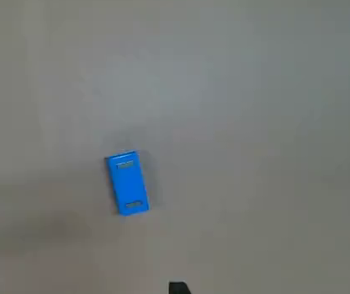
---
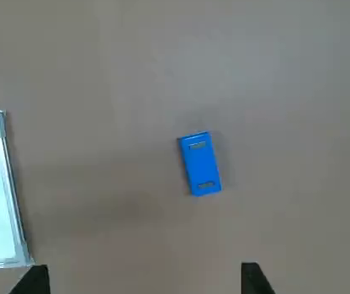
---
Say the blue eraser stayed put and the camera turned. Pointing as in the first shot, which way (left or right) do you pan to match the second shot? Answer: left
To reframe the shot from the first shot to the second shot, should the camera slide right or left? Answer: left
